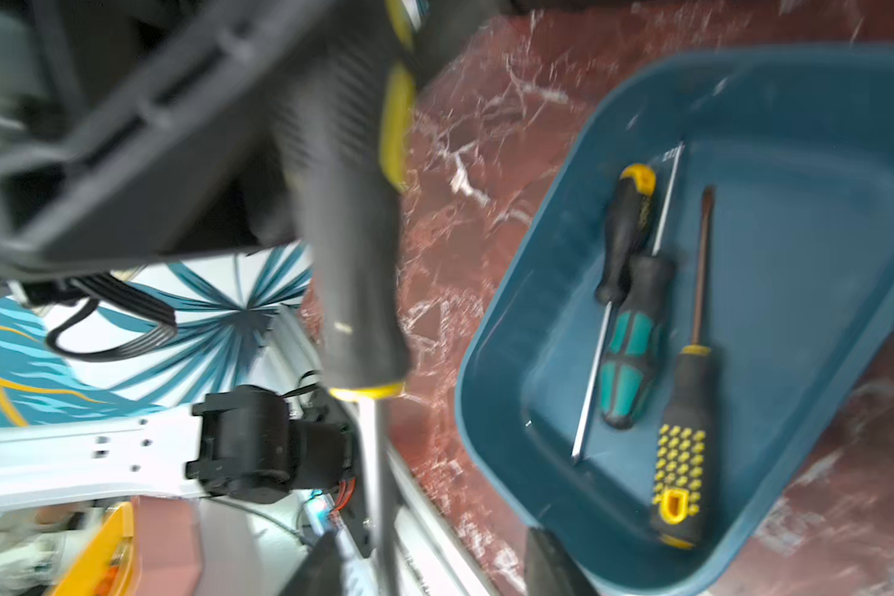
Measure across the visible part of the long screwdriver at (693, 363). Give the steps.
Real size ≈ 19.2 cm
Opposite edges: (678, 547), (709, 186)
Size in pixels = √((709 − 678)² + (547 − 186)²) = 362 px
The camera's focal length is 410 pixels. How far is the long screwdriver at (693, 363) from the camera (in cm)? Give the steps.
Depth = focal length × real size / size in pixels = 410 × 19.2 / 362 = 21.7 cm
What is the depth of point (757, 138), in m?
0.231
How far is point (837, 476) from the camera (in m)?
0.188
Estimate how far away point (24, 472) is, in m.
0.296
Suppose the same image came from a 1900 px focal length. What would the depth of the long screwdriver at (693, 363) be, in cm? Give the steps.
Depth = focal length × real size / size in pixels = 1900 × 19.2 / 362 = 100.8 cm
